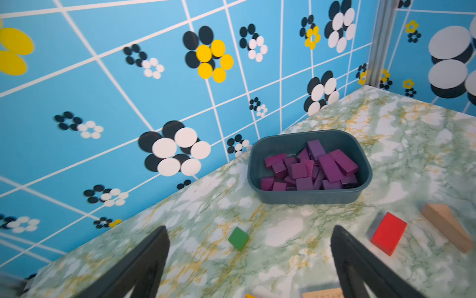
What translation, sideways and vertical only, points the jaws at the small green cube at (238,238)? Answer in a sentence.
Along its own axes, the gripper should go toward the small green cube at (238,238) by 1.5cm to the left and 22.4cm down.
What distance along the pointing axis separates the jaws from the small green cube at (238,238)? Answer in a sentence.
Only counting the approach direction, the small green cube at (238,238) is forward of the fingertip plane by 15.0cm.
